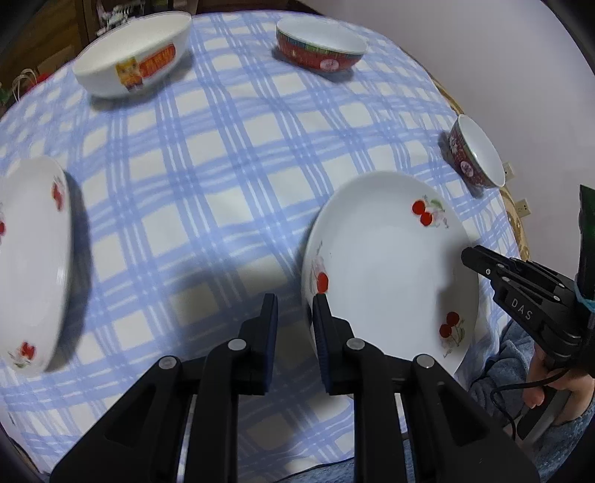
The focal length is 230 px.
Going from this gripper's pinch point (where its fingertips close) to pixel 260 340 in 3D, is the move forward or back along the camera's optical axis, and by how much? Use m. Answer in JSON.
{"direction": "back", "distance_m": 0.054}

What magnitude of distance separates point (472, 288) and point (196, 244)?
9.31 inches

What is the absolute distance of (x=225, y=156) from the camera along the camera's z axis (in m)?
0.163

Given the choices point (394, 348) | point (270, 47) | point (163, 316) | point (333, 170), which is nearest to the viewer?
point (163, 316)

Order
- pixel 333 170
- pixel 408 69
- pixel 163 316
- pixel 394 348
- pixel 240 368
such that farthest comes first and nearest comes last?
pixel 408 69 → pixel 333 170 → pixel 394 348 → pixel 163 316 → pixel 240 368

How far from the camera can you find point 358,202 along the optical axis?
0.155m

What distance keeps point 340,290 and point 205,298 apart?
0.293 ft

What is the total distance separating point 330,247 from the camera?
0.149m

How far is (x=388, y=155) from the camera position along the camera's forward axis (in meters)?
0.201

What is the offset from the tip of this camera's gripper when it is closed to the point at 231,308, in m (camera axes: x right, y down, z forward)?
(-0.041, 0.008, 0.010)

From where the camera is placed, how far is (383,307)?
0.156m

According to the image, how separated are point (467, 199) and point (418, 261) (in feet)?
0.474

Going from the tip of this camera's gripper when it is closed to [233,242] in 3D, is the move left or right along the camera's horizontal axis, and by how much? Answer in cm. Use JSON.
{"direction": "left", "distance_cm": 4.0}

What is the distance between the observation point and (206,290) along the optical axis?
5.44 inches

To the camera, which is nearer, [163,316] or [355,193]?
[163,316]

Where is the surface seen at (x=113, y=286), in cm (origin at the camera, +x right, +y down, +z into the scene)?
(-12.3, 3.0, 11.8)

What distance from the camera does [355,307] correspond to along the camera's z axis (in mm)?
150

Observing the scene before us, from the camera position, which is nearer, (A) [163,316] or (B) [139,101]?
(A) [163,316]

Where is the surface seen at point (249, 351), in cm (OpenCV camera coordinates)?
(-1.5, 3.7, 7.1)

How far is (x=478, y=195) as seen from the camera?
249mm

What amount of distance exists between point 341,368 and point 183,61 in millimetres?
310

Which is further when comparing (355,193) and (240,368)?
(355,193)

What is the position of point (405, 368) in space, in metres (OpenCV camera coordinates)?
(0.039, 0.045, 0.066)

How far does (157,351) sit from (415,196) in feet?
0.746

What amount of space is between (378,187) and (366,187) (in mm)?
13

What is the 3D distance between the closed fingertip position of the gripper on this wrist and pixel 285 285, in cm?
2.4

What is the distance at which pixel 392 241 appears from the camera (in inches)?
6.68
